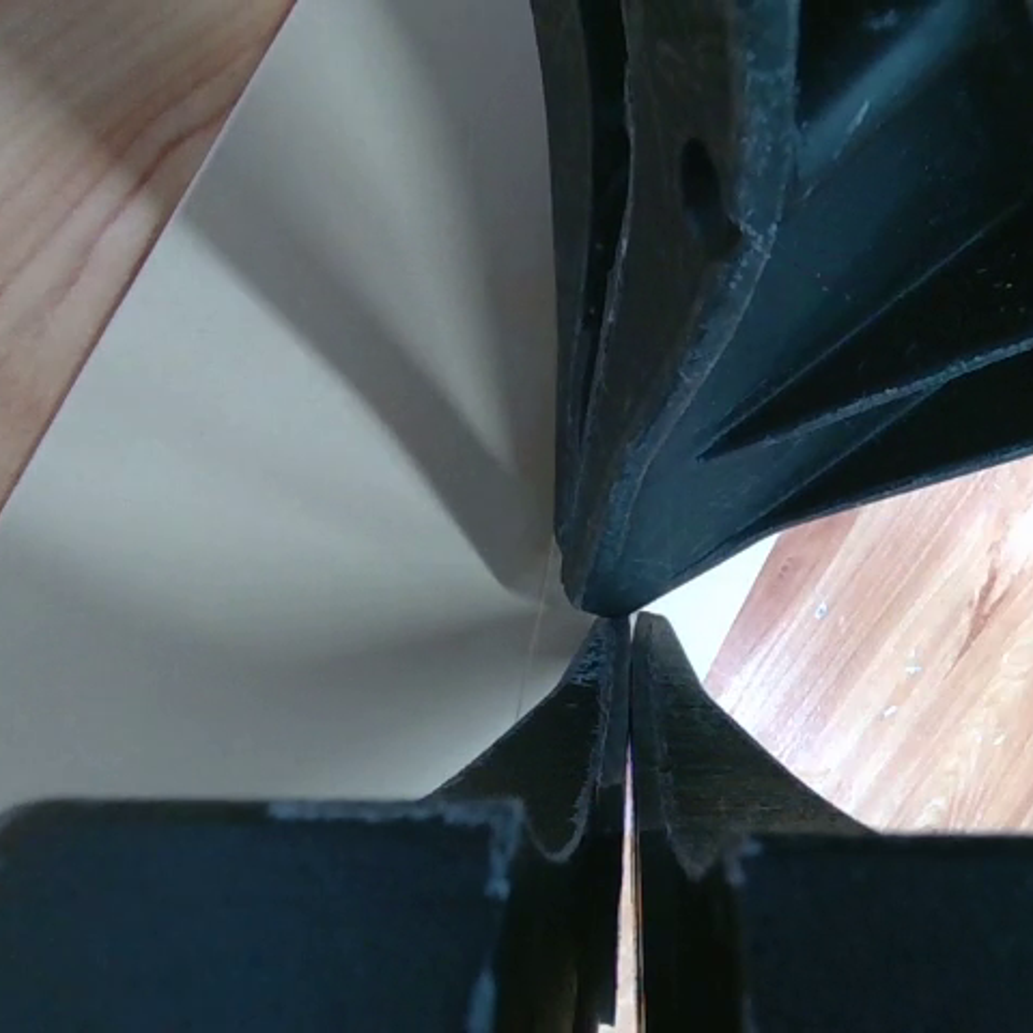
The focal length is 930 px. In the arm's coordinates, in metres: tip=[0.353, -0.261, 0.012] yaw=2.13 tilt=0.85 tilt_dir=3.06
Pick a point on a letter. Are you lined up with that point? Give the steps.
Letter: at (248, 496)
Where the gripper would land if lowered straight down: (610, 624)
Offset right in the picture ≈ -0.055 m
Offset up in the picture ≈ 0.029 m
Picture right, in the arm's axes = (cos(yaw), sin(yaw)) = (cos(2.13), sin(2.13)) = (-0.531, 0.848)
Picture up, in the arm's axes = (-sin(yaw), cos(yaw)) = (-0.848, -0.531)
Move = offset right × picture right + offset up × picture up = -0.055 × (-0.531, 0.848) + 0.029 × (-0.848, -0.531) = (0.005, -0.062) m
Goal = tip + move = (0.353, -0.261) + (0.005, -0.062) = (0.358, -0.323) m
Distance to move = √(0.005² + (-0.062)²) = 0.062 m
Lined up (within 0.02 m)? 0.062 ≥ 0.02, so no
